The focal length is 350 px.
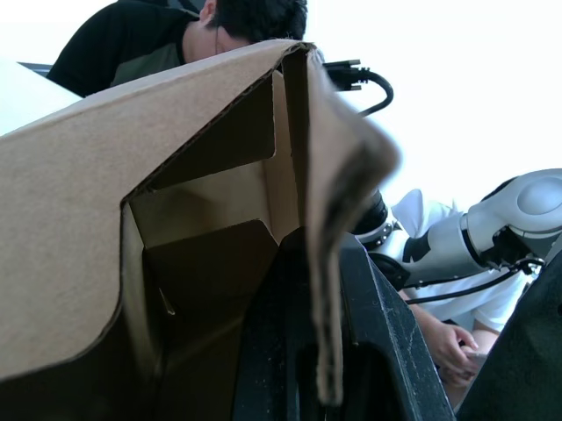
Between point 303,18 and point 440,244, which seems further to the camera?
point 303,18

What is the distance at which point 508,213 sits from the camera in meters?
0.295

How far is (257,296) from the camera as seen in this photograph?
6.9 centimetres

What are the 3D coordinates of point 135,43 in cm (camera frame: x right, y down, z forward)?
(-36.8, -41.8, 86.0)

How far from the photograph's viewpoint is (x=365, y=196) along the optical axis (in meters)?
0.069

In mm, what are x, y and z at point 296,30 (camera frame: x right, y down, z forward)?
(34, -426, 815)

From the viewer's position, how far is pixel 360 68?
206 mm

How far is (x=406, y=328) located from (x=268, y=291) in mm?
27

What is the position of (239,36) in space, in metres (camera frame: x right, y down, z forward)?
(-0.098, -0.396, 0.785)

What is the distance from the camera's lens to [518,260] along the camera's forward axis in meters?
0.298

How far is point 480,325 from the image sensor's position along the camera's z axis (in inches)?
36.64

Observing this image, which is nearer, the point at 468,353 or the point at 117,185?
the point at 117,185

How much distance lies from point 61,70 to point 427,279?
1.001m

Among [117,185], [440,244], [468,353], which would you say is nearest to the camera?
[117,185]

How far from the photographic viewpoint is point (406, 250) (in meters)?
0.372

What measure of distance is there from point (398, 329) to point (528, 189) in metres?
0.295

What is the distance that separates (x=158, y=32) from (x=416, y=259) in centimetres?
83.4

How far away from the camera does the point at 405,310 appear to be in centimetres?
6.8

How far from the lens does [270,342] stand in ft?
0.203

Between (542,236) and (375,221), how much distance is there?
14.4 centimetres

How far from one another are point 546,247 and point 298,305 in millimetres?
301

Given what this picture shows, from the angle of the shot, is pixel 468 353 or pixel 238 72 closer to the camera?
pixel 238 72

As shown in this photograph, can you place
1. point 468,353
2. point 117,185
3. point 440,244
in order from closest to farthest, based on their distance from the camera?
point 117,185, point 440,244, point 468,353
